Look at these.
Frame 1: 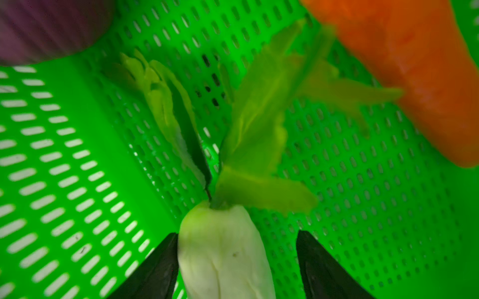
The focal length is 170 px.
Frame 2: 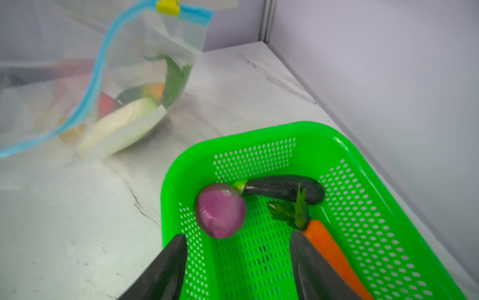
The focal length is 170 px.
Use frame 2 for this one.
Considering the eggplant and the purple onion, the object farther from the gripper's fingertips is the eggplant.
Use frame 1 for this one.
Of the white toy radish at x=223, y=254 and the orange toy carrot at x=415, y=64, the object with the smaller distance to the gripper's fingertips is the white toy radish.
